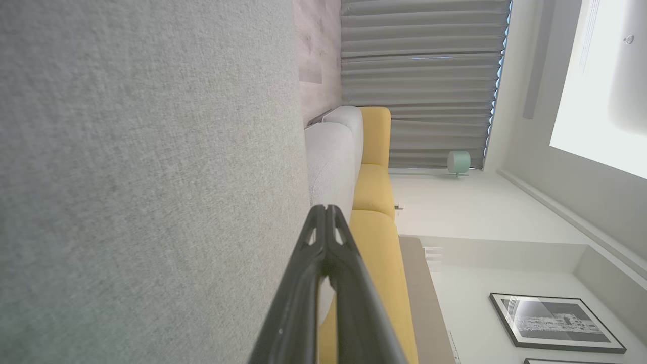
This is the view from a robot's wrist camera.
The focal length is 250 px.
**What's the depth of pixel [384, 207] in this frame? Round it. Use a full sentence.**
The range from the camera to pixel [384, 207] is 185 centimetres.

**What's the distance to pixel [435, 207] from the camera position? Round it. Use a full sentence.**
Pixel [435, 207] lies at roughly 255 centimetres from the camera.

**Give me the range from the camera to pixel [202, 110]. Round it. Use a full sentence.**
Relative to the camera, pixel [202, 110] sits at a depth of 15 centimetres.

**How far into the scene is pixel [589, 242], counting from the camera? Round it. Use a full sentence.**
The camera sees pixel [589, 242] at a depth of 189 centimetres.

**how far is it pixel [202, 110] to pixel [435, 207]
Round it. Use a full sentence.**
The distance from pixel [202, 110] to pixel [435, 207] is 270 centimetres.

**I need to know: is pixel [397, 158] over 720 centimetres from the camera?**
No

